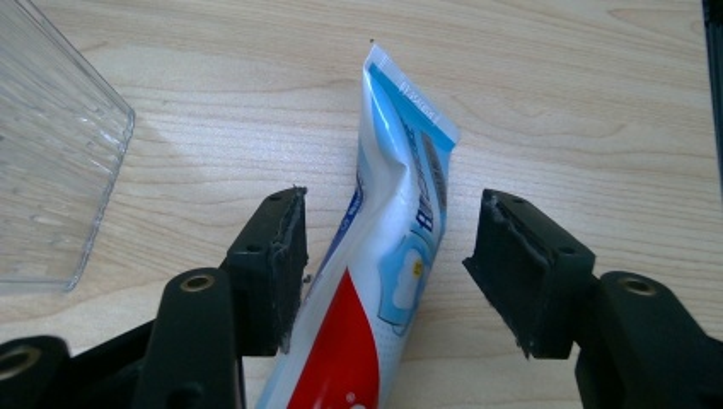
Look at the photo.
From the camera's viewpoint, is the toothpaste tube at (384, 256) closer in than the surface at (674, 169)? yes
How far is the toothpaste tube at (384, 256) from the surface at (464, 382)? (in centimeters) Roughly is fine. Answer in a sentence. A straight line from the toothpaste tube at (384, 256) to the surface at (464, 382) would be 7 centimetres long.
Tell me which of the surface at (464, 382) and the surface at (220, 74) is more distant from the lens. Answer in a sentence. Between the surface at (464, 382) and the surface at (220, 74), the more distant from the lens is the surface at (220, 74).
